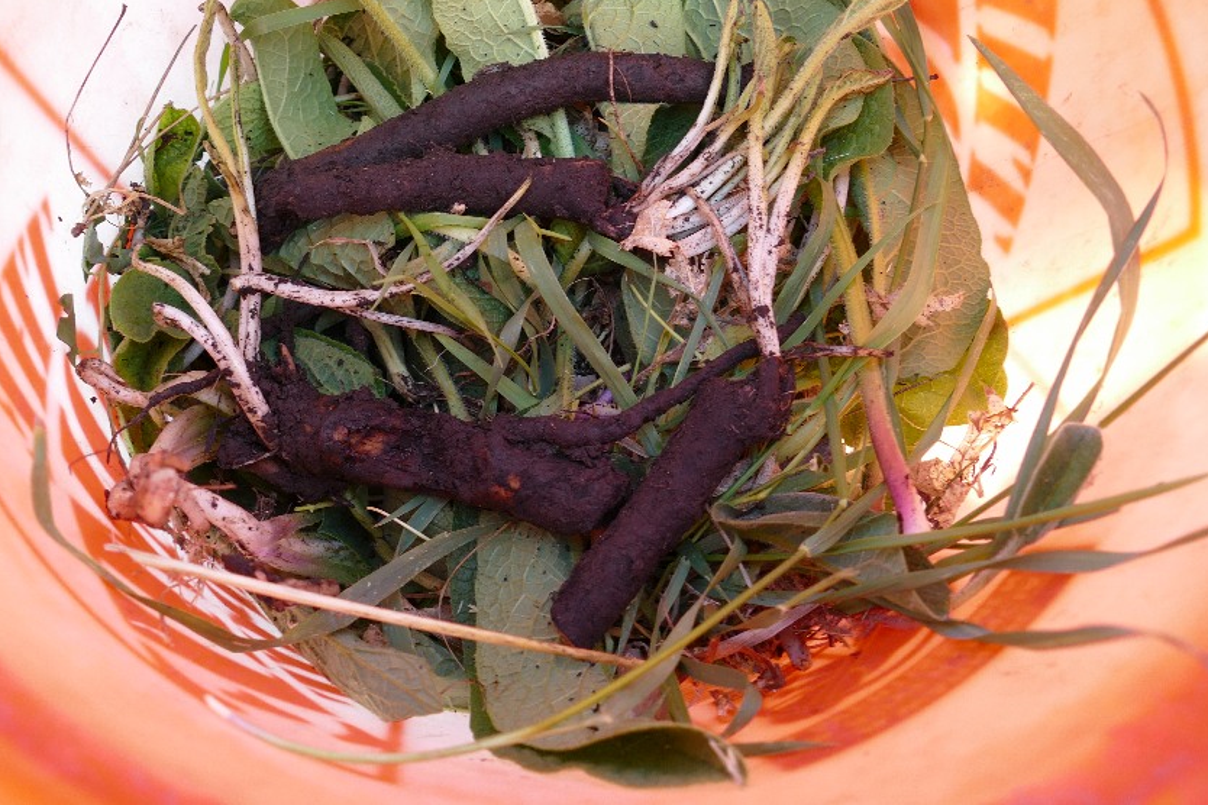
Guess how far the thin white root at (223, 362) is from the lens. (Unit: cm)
roughly 30.1 centimetres
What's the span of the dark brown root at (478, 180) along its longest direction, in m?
roughly 0.117 metres
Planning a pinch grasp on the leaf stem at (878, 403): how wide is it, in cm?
roughly 0.7 centimetres
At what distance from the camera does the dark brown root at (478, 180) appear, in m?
roughly 0.304 metres
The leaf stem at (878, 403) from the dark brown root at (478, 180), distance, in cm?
roughly 11.2 centimetres
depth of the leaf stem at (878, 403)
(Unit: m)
roughly 0.300 metres
